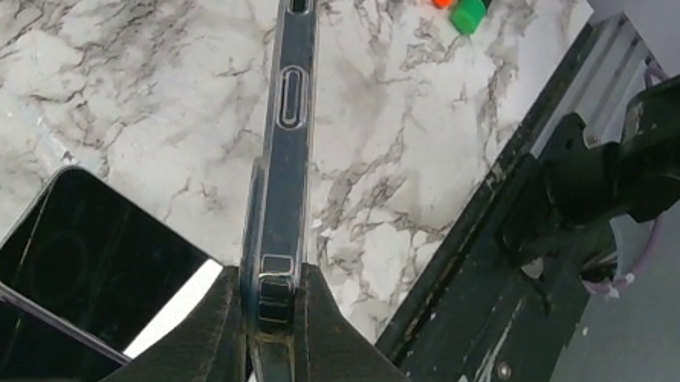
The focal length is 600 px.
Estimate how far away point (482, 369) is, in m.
0.440
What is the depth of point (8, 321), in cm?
27.1
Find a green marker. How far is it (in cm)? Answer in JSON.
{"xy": [468, 12], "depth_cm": 52.1}
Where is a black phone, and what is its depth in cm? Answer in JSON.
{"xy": [87, 260], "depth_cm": 29.6}
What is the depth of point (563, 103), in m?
0.601
